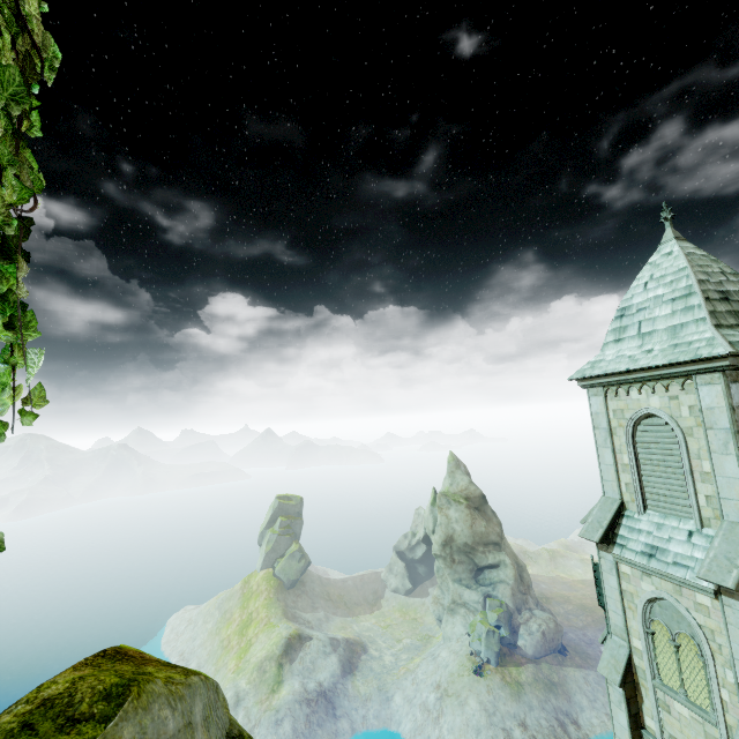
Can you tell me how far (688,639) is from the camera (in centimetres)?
1541

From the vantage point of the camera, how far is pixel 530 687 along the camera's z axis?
49469 millimetres

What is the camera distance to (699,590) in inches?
432

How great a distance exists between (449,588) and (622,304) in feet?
209

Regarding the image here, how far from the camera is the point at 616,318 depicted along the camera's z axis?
15.2 meters

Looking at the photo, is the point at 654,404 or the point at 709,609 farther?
the point at 654,404

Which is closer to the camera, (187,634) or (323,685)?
(323,685)

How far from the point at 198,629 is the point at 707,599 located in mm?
87916

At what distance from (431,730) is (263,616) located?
110ft

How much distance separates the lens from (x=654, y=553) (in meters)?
12.3

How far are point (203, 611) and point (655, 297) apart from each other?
93.3m

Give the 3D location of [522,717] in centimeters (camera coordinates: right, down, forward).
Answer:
(1915, 4358, 4625)

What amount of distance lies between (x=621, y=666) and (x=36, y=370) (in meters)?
18.8

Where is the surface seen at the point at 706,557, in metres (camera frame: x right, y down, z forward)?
(9.67, 5.39, 10.62)

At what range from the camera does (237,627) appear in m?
68.2

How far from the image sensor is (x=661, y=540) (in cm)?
1239

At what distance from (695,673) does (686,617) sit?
15.4ft

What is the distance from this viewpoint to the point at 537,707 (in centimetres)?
4756

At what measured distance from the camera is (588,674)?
53406mm

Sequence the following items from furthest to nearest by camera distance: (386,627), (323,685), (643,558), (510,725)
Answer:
(386,627) → (323,685) → (510,725) → (643,558)

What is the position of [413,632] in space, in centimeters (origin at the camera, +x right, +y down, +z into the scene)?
(815, 4817, 6775)

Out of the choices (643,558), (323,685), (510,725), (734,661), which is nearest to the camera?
(734,661)

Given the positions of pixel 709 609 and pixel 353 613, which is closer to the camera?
pixel 709 609
